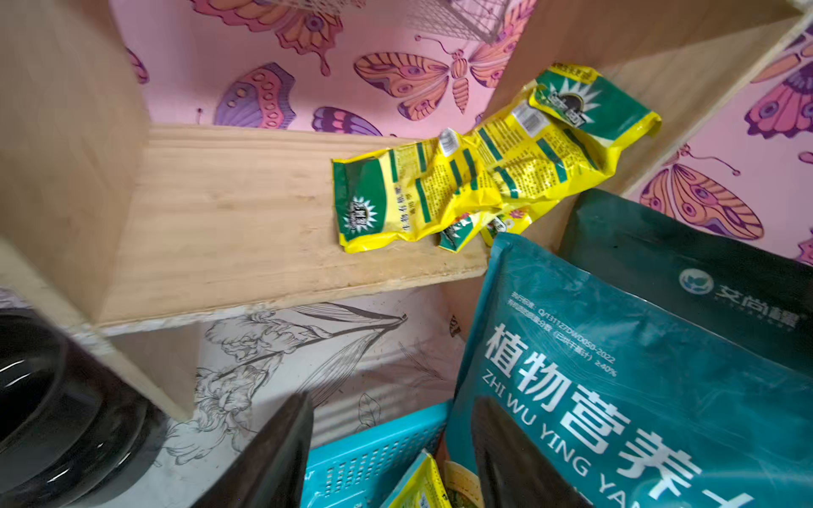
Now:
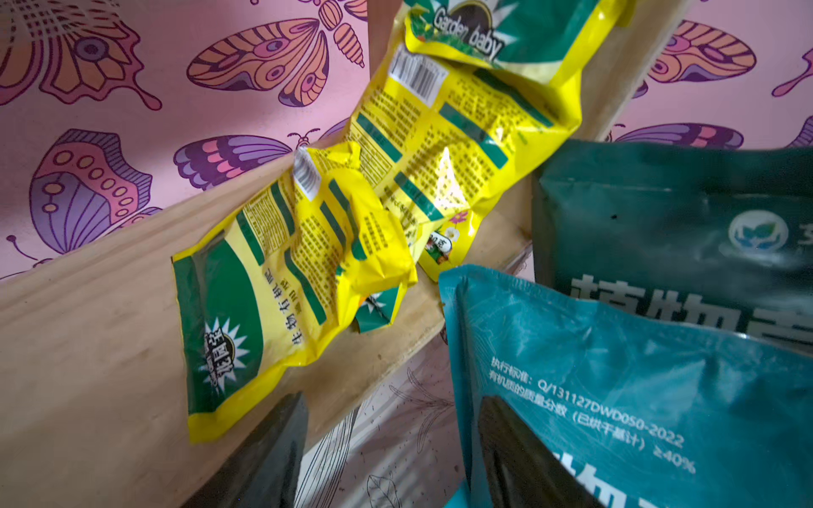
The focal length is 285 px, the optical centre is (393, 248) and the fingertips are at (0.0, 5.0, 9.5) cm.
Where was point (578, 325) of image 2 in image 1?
[574, 287]
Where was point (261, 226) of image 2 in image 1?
[402, 162]
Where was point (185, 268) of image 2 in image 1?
[340, 167]
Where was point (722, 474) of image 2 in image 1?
[629, 379]
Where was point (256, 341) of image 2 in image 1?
[381, 218]
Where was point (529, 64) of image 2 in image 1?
[596, 136]
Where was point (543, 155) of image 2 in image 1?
[587, 185]
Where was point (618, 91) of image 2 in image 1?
[640, 171]
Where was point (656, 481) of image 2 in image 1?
[591, 377]
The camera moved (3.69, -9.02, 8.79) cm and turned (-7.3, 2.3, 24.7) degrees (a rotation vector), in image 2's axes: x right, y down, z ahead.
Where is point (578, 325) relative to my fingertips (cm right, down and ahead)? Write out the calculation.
In image 1: (574, 287)
Lens distortion: small
Corrected for the turn = (574, 287) rotated by (7.3, -2.3, -24.7) degrees = (552, 176)
Parallax in y = 176 − 325 = -149 px
Pixels from centre = 176 − 248 = -72 px
Depth = (focal length × move down − pixels from centre × move ahead) ÷ parallax = (285 × (-9.02) − (-72) × 8.79) ÷ (-149) = (-2570.7 − (-632.88)) ÷ (-149) = -1937.82 ÷ (-149) = 13.0 cm
Right of the camera ≈ 8.5 cm
Down from the camera ≈ 3.3 cm
Offset = (right, down, depth) − fingertips = (8.5, 3.3, 13.0) − (0.0, 5.0, 9.5) = (8.5, -1.7, 3.5) cm
Between the fingers? no
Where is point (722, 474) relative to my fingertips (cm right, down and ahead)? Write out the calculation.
In image 1: (629, 379)
Lens distortion: small
Corrected for the turn = (629, 379) rotated by (7.3, -2.3, -24.7) degrees = (628, 235)
Parallax in y = 235 − 474 = -239 px
Pixels from centre = 235 − 248 = -13 px
Depth = (focal length × move down − pixels from centre × move ahead) ÷ parallax = (285 × (-9.02) − (-13) × 8.79) ÷ (-239) = (-2570.7 − (-114.27)) ÷ (-239) = -2456.43 ÷ (-239) = 10.3 cm
Right of the camera ≈ 11.9 cm
Down from the camera ≈ 7.6 cm
Offset = (right, down, depth) − fingertips = (11.9, 7.6, 10.3) − (0.0, 5.0, 9.5) = (11.9, 2.6, 0.8) cm
Between the fingers? no
